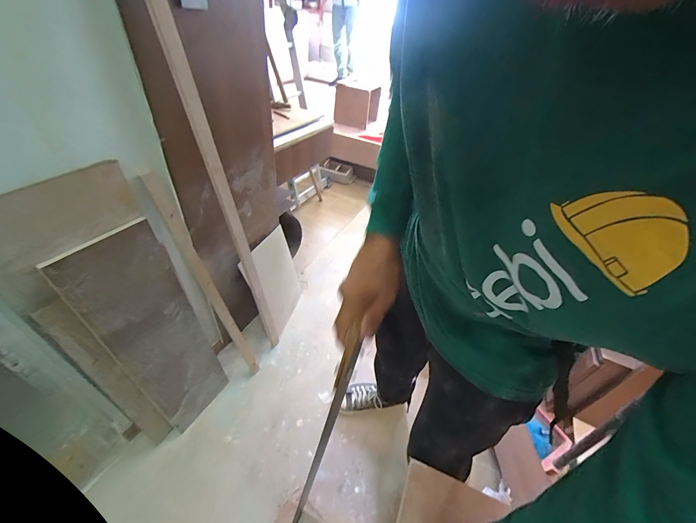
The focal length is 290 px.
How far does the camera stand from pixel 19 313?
1.991ft

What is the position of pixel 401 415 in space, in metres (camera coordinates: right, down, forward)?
(0.206, 0.592, 1.124)

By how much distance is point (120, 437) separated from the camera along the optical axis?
100.8 cm

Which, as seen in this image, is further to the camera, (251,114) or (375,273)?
(251,114)

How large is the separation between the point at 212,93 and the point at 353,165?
204.0cm

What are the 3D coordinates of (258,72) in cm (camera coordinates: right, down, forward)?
(-29.8, -63.0, 97.6)

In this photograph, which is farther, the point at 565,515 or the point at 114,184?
the point at 114,184

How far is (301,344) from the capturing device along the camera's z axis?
4.426ft

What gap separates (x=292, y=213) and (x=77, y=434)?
154.4 cm

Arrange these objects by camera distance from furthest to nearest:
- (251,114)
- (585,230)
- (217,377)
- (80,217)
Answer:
(217,377) > (251,114) > (80,217) > (585,230)

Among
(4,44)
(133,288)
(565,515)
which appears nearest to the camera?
(565,515)

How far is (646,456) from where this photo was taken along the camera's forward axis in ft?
0.535

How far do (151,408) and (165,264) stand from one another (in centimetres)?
48.6

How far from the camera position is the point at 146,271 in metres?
0.778

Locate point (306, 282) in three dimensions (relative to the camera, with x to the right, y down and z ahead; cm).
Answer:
(-23.2, 11.7, 163.5)

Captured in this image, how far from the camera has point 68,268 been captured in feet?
2.045

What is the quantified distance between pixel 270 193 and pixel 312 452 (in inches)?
38.79

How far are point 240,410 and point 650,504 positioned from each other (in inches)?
47.12

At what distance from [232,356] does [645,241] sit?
137.1cm

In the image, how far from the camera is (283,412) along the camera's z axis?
1.126 meters

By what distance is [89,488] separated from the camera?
0.916m

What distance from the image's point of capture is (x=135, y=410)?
894 millimetres

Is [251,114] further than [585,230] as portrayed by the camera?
Yes
